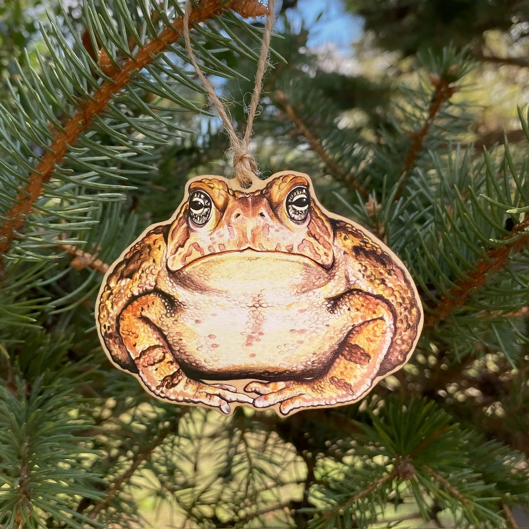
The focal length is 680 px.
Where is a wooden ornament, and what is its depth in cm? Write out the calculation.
Location: (257, 300)
Edge pixels: (98, 298), (421, 308)
Span in pixels = sqrt((421 - 98)^2 + (308 - 298)^2) = 323 px
True span: about 8.9 cm
Depth = focal length * true span / span in pixels = 680 * 8.9 / 323 = 18.7 cm
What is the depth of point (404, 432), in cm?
19.1
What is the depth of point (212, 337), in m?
0.19
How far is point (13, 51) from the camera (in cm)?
24.8
